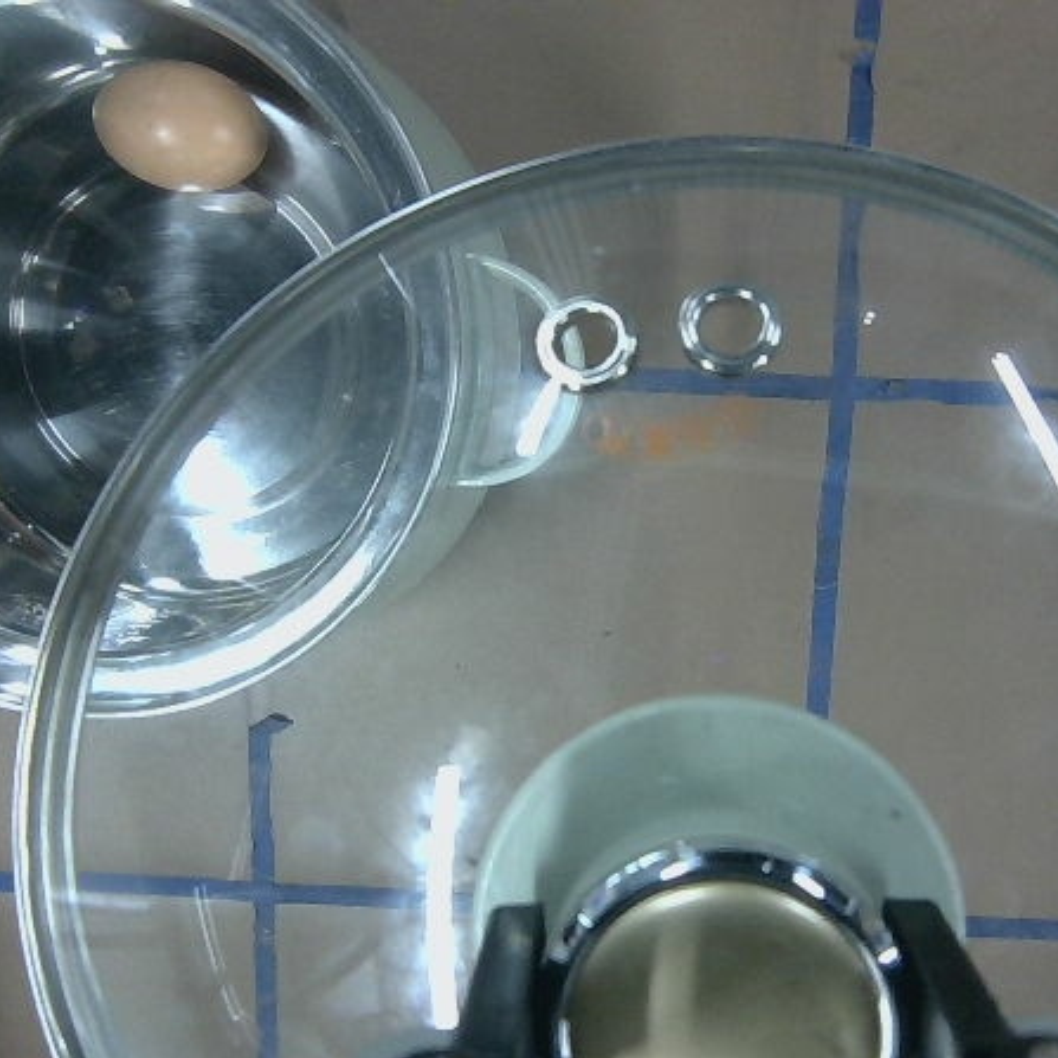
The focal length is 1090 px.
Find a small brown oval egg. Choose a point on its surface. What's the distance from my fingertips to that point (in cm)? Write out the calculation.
Where the fingertips would meet: pixel (713, 972), depth ≈ 16.0 cm
Small brown oval egg: pixel (176, 124), depth ≈ 36.4 cm
Ahead = object depth − fingertip depth = 36.4 − 16.0 = 20.4 cm
Right of the fingertips ≈ -16.5 cm
Down from the fingertips ≈ -20.6 cm
Total distance = √(ahead² + right² + down²) = √(20.4² + (-16.5)² + (-20.6)²) = 33.4 cm
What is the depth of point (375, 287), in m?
0.20
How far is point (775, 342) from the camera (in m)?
0.43
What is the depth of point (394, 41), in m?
0.43
